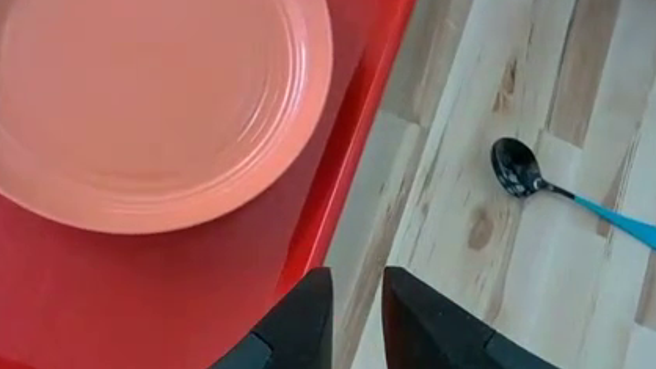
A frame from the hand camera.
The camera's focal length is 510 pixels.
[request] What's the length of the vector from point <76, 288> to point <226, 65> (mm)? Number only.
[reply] 179
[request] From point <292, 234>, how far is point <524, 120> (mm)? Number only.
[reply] 218
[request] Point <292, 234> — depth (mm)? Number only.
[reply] 358
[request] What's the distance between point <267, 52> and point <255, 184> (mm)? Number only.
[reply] 101
